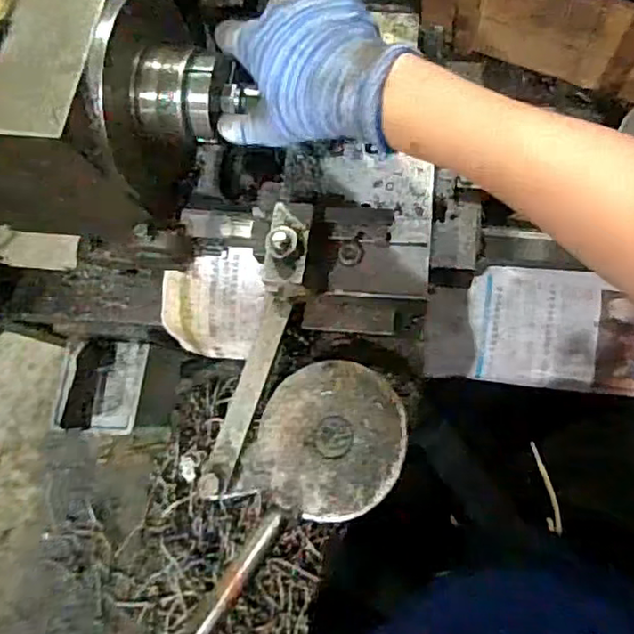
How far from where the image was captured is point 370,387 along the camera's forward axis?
0.444 metres

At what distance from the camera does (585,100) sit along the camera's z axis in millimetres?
636

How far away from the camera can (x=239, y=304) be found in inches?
25.22

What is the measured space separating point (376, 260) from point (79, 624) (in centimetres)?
117.6

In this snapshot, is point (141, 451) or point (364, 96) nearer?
point (364, 96)

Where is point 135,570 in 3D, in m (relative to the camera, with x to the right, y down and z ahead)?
(-0.326, 0.452, 1.336)

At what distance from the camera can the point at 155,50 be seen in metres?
0.426

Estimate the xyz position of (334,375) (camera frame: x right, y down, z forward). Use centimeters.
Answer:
(1.4, 3.7, 45.0)

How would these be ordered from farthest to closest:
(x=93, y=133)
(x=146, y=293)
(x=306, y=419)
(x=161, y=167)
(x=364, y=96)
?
(x=146, y=293), (x=161, y=167), (x=306, y=419), (x=93, y=133), (x=364, y=96)

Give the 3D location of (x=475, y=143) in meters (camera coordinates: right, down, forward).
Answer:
(0.080, -0.088, 0.294)

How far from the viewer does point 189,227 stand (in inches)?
21.52

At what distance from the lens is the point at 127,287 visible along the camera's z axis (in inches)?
27.09

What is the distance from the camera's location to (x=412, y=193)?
0.436 m

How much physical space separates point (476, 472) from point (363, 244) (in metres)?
0.263

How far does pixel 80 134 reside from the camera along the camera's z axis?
0.405m

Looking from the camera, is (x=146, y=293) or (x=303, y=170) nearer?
(x=303, y=170)

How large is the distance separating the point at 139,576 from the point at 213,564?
0.506 feet

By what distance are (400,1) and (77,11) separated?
0.885 feet

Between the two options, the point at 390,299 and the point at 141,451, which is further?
the point at 141,451

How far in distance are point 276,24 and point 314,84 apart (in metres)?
0.043

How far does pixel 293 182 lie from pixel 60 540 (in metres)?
1.122

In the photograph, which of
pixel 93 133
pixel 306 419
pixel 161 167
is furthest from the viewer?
pixel 161 167

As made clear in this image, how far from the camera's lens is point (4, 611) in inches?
58.16
